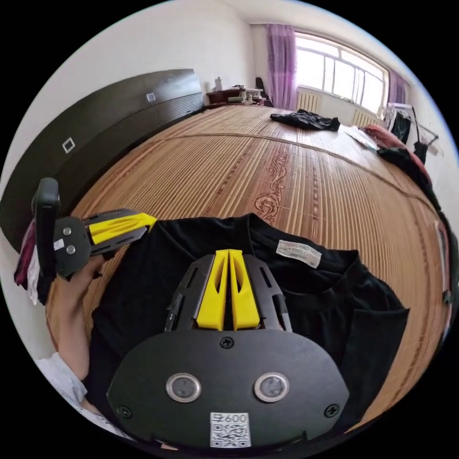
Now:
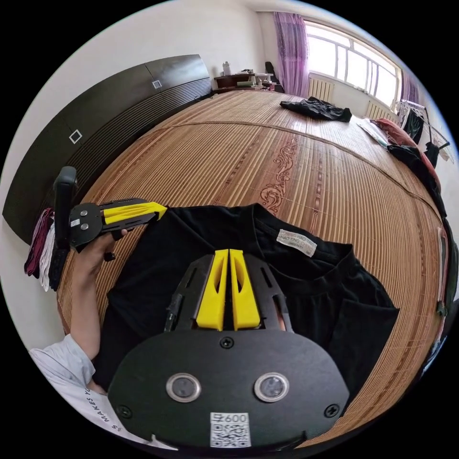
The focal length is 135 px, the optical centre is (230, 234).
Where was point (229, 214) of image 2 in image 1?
[222, 226]
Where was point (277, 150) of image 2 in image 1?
[269, 159]
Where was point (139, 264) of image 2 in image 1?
[123, 282]
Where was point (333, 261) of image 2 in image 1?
[340, 270]
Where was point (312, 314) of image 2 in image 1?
[322, 331]
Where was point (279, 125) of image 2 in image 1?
[270, 135]
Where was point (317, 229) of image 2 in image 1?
[318, 236]
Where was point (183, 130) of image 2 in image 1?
[175, 142]
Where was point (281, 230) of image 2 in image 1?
[280, 241]
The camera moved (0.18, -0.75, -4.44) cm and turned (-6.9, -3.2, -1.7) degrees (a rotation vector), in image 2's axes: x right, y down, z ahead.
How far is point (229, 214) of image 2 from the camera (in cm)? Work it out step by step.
In image 1: (222, 226)
Lens distortion: small
Corrected for the turn = (222, 226) rotated by (6.9, 3.2, 1.7) degrees = (230, 209)
Disparity in y = 209 - 214 = -5 px, too small to triangulate
Estimated depth ≈ 40.6 cm
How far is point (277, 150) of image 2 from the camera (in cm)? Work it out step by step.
In image 1: (269, 159)
Lens distortion: too large to triangulate
Estimated depth ≈ 52.4 cm
